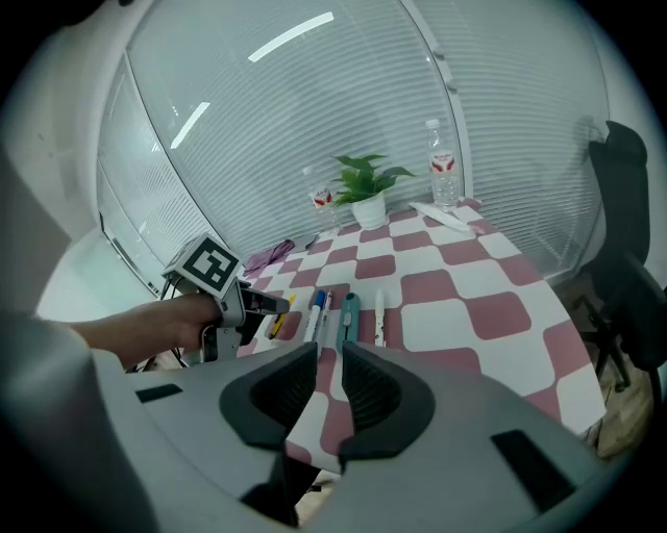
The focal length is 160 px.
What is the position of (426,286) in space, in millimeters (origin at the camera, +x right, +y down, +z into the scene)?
(152, 38, 230)

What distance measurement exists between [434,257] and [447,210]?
0.190m

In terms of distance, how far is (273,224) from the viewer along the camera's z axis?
0.658 m

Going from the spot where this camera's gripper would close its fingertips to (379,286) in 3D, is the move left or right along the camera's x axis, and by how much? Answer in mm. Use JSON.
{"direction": "right", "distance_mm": 92}

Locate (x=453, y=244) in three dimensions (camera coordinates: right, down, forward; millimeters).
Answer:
(244, -39, 269)

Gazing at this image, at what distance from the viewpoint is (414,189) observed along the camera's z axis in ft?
1.529

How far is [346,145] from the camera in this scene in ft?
1.397

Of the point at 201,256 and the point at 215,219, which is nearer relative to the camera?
the point at 201,256

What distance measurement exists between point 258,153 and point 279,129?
118mm

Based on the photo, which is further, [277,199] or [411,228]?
[277,199]

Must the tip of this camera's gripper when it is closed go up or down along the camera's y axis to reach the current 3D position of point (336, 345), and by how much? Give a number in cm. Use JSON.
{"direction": "down", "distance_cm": 6.9}

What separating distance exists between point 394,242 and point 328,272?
17.3cm

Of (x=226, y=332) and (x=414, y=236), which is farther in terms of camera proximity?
(x=414, y=236)

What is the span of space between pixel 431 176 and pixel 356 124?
0.272 metres

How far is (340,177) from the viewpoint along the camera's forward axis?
1.619ft

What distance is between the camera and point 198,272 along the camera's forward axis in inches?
5.68

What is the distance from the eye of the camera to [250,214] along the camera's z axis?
64.5cm

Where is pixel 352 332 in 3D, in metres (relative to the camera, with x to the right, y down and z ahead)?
(0.029, 0.098, 0.211)

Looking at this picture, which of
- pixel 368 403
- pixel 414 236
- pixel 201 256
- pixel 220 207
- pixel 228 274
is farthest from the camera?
pixel 220 207

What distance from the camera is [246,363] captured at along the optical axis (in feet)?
0.221

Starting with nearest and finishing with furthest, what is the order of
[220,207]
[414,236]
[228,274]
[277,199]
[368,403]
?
[368,403]
[228,274]
[414,236]
[277,199]
[220,207]

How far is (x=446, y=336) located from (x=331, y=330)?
167 millimetres

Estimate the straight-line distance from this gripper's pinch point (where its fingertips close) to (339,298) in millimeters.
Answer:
189

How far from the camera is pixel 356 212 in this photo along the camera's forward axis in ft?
1.383

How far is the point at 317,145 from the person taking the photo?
43.9 cm

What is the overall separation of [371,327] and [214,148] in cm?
82.0

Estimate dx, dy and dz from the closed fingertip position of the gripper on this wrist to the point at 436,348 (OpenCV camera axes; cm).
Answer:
(13.3, 5.0, 5.1)
